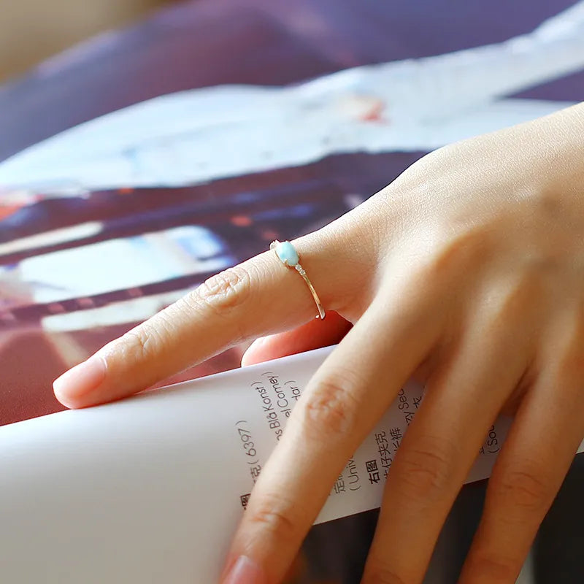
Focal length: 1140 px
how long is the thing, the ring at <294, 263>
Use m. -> 0.018
